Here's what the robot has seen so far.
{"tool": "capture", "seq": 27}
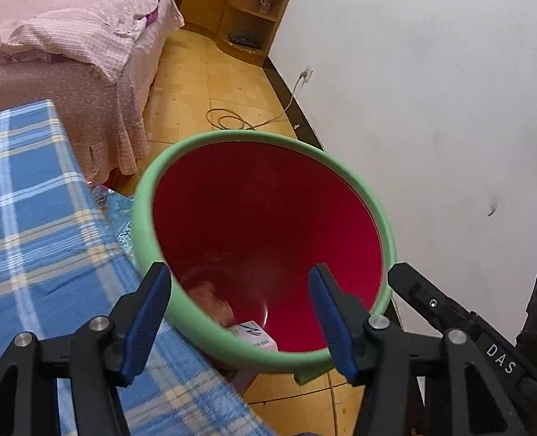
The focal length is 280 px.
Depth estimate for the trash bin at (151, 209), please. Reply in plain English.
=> That's 0.185 m.
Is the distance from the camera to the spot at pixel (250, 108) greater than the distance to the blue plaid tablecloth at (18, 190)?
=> Yes.
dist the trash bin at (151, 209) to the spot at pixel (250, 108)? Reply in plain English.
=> 1.560 m or so.
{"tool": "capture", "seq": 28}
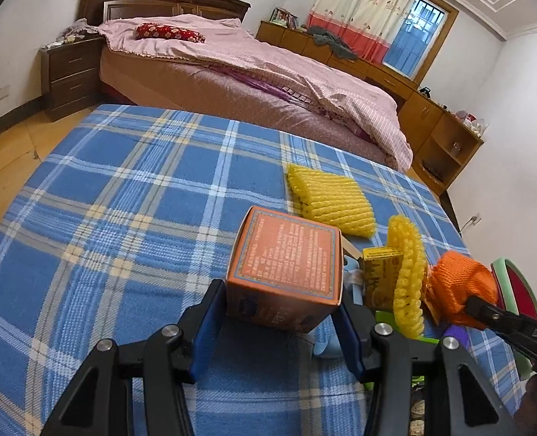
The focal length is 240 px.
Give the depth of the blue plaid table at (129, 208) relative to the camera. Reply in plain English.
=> The depth is 0.149 m.
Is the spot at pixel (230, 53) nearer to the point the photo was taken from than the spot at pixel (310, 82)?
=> No.
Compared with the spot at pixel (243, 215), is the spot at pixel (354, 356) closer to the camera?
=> Yes.
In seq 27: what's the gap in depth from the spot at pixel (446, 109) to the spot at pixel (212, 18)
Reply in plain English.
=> 1.506 m.
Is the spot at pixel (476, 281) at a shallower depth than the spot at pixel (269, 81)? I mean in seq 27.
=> Yes.
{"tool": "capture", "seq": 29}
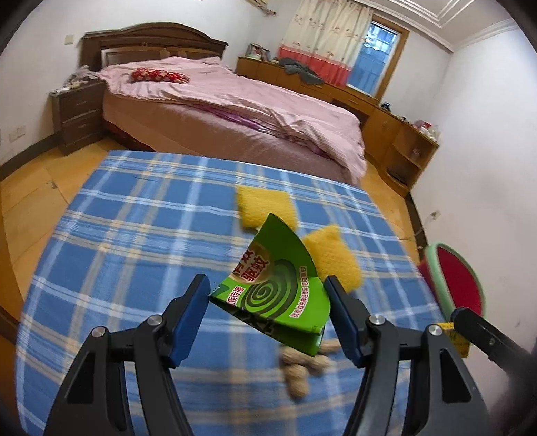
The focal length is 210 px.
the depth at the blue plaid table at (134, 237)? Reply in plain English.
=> Close to 0.203 m.
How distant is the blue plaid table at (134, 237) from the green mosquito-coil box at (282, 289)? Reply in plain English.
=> The distance is about 0.185 m.
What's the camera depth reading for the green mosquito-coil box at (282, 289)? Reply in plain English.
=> Roughly 0.108 m from the viewpoint.
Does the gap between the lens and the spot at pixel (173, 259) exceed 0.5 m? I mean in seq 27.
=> No.
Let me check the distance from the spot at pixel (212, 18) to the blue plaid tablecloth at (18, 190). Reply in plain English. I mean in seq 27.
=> Roughly 2.778 m.
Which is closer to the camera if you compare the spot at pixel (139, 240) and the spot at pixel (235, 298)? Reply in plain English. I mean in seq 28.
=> The spot at pixel (235, 298).
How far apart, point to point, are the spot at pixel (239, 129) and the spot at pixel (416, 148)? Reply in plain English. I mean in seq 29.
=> Around 2.350 m, point to point.
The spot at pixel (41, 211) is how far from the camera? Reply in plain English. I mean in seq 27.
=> About 0.174 m from the camera.
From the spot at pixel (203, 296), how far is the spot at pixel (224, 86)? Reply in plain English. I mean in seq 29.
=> Roughly 1.637 m in a straight line.
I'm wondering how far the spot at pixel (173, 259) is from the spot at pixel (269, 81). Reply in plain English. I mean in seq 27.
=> Straight line: 1.954 m.
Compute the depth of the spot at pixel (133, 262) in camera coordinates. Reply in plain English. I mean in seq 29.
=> Depth: 0.181 m.
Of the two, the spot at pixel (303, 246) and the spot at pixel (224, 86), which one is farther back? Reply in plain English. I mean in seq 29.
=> The spot at pixel (224, 86) is further.
